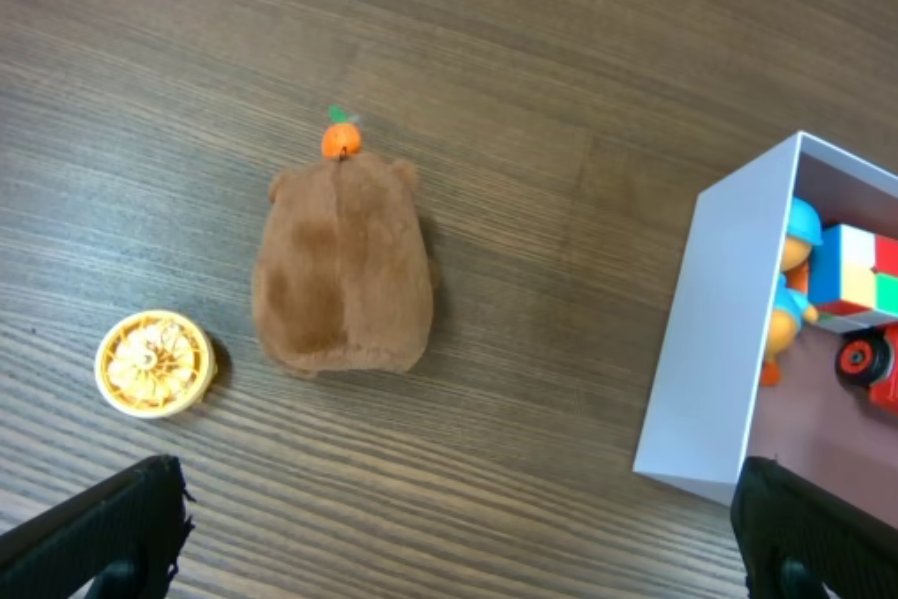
Q1. If the photo is flipped horizontally, on which side of the coloured cube located at x=859, y=260 would the brown plush toy appear: right or left?
[A] right [B] left
A1. A

Q2. After rotating this photo by 360 degrees, is the coloured cube located at x=859, y=260 to the right or left of the brown plush toy?
[A] left [B] right
A2. B

